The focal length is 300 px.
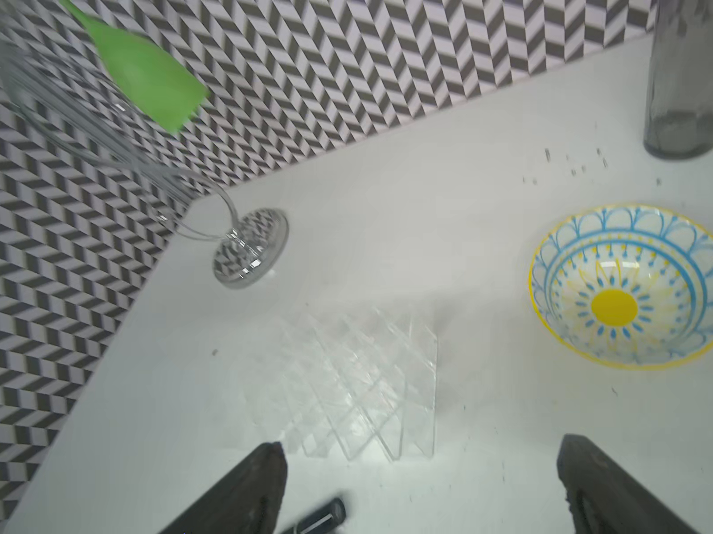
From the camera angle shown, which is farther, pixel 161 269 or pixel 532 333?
pixel 161 269

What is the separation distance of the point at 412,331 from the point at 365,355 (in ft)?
0.192

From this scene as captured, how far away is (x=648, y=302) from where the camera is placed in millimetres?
194

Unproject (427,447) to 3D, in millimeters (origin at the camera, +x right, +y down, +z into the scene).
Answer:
(62, 146, 246)

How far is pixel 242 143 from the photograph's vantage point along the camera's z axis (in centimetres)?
68.8

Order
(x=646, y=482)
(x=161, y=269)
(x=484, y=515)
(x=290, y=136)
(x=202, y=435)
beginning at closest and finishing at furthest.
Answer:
1. (x=646, y=482)
2. (x=484, y=515)
3. (x=202, y=435)
4. (x=290, y=136)
5. (x=161, y=269)

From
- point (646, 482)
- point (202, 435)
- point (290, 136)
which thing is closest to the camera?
point (646, 482)

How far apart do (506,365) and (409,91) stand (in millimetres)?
437

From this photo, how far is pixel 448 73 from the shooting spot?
1.509 feet

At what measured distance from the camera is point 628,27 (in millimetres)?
346

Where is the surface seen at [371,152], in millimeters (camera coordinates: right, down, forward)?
(32, -184, 526)

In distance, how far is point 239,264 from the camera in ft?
1.726

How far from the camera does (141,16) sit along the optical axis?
53.7 cm

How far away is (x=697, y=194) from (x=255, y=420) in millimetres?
495

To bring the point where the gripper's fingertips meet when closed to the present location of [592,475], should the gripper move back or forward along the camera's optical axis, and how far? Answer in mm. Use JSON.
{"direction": "back", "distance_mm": 27}

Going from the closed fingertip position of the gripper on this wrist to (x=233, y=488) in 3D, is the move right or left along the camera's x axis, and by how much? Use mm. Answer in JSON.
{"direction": "left", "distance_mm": 50}

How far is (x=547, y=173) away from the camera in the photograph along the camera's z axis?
321 mm

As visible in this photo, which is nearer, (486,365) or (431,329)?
(486,365)

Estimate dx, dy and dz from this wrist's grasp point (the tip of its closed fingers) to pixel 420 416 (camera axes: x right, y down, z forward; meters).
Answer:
(0.039, 0.073, 0.171)

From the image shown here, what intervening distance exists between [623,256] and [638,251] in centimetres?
1.1

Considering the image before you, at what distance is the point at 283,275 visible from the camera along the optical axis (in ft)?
1.565

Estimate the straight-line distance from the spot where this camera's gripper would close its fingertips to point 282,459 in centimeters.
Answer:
4.3

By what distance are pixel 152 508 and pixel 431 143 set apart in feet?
1.871

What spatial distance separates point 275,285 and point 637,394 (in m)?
0.435

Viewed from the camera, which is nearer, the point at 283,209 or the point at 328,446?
the point at 328,446

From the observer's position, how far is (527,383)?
228 millimetres

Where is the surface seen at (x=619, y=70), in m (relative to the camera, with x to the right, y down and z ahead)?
(0.336, -0.237, 0.344)
